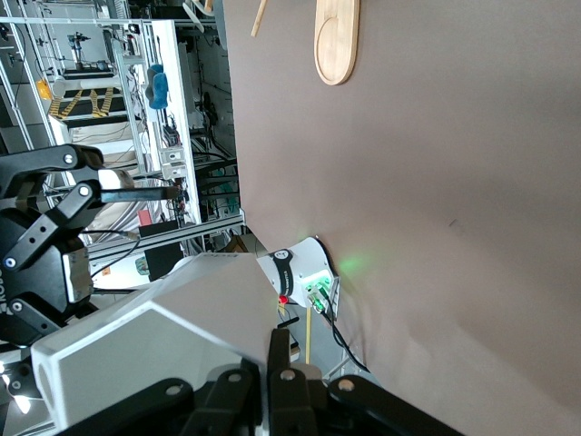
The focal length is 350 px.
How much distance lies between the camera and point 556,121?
404mm

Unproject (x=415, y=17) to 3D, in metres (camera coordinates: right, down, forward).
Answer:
(0.191, -0.314, 0.543)

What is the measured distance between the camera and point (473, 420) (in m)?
0.625

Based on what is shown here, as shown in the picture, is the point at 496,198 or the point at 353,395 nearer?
the point at 353,395

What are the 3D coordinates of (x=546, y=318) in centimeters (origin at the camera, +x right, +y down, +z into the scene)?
(34.0, 13.2, 46.5)

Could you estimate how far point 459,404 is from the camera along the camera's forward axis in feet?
2.131

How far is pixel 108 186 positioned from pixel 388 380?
800 mm

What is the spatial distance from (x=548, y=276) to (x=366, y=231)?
383mm

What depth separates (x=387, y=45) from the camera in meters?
0.608

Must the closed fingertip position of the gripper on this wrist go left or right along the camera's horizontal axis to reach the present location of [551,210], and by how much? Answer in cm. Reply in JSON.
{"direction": "right", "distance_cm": 33.1}

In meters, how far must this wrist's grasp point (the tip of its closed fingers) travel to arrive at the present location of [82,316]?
0.250

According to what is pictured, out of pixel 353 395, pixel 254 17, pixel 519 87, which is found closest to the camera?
pixel 353 395

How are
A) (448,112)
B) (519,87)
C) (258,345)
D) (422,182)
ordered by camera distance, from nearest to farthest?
(258,345)
(519,87)
(448,112)
(422,182)

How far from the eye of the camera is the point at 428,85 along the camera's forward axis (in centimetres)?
55.1

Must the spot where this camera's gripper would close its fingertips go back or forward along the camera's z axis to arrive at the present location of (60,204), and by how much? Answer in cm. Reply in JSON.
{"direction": "forward", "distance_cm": 12.9}

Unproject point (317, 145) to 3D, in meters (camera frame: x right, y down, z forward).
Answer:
(0.062, -0.188, 0.897)

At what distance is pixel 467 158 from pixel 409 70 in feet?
0.586

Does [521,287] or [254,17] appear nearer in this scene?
[521,287]

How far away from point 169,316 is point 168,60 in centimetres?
276.8

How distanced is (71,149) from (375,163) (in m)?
0.552

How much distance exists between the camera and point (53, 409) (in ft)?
0.464

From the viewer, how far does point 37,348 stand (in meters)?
0.143

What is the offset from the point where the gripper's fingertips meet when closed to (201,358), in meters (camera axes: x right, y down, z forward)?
(-0.037, 0.013, 0.019)

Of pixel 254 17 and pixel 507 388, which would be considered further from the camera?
pixel 254 17

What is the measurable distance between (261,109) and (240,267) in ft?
3.465

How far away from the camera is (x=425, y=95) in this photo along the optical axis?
56.1 centimetres

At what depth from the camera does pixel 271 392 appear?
107 millimetres
